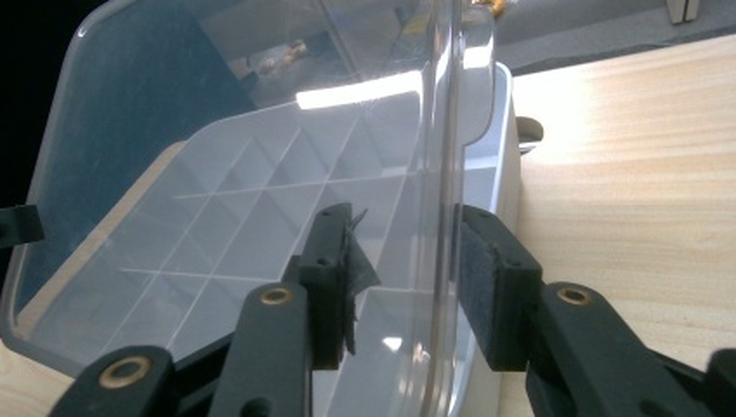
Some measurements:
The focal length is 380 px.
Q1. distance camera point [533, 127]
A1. 301 millimetres.

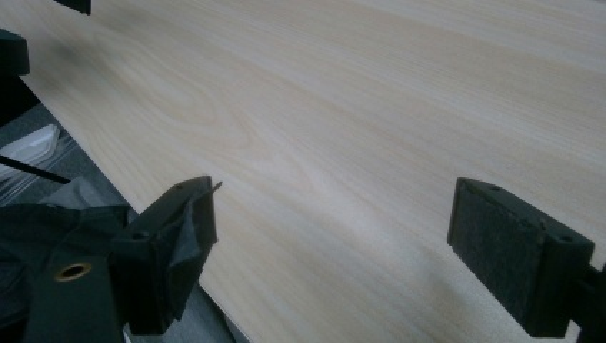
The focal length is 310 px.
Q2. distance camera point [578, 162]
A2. 131 millimetres.

